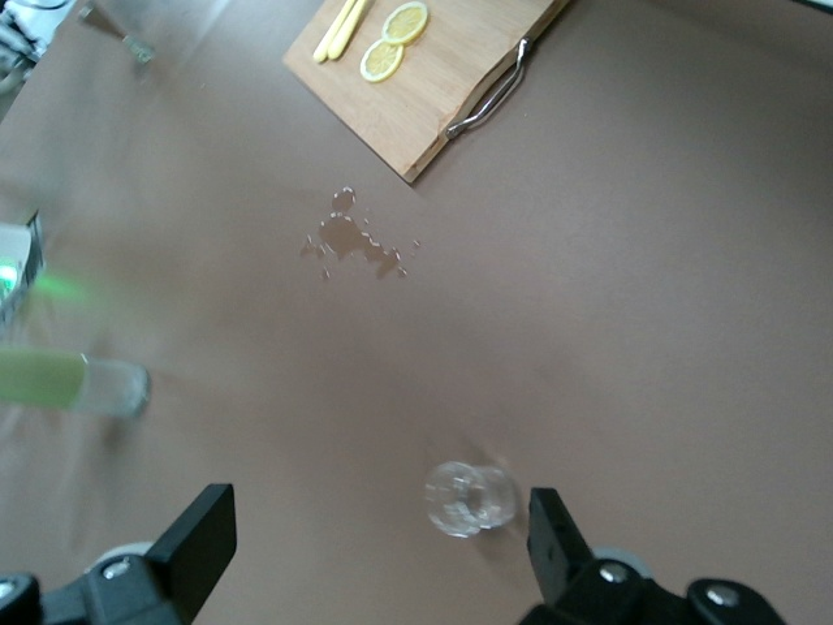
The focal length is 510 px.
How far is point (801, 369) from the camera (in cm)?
31.0
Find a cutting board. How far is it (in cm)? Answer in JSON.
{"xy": [400, 116], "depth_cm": 53.2}
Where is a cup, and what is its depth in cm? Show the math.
Position in the image: (470, 500)
Endpoints: (471, 466), (471, 535)
Size in the image = 535 - 466 = 69 px
True size ~ 5.2 cm
Distance from the camera = focal length * true size / size in the image = 510 * 5.2 / 69 = 38.4 cm
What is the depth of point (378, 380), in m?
0.483
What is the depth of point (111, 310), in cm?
80.8
